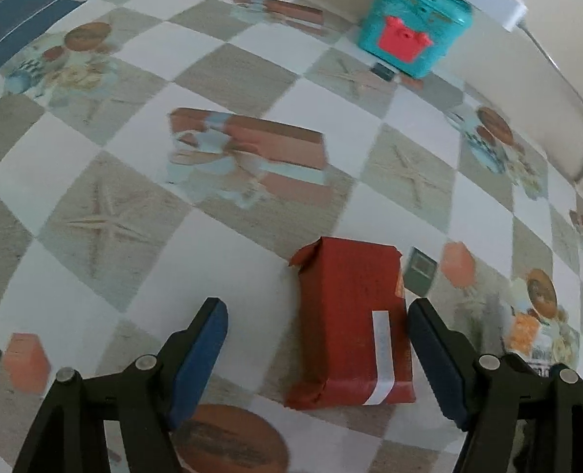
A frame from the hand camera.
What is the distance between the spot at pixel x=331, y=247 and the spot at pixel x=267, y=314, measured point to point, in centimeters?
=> That's roughly 4.2 cm.
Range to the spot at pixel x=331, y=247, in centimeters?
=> The camera is 11.9 cm from the spot at pixel x=331, y=247.
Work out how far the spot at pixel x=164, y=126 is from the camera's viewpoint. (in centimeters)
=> About 15.3 cm.
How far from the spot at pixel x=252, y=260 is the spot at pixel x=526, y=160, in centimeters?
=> Close to 29.7 cm.
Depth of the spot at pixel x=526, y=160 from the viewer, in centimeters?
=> It's roughly 23.8 cm from the lens.
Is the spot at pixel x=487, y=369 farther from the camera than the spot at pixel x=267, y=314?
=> no
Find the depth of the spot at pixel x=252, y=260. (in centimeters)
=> I'd estimate 13.9 cm.
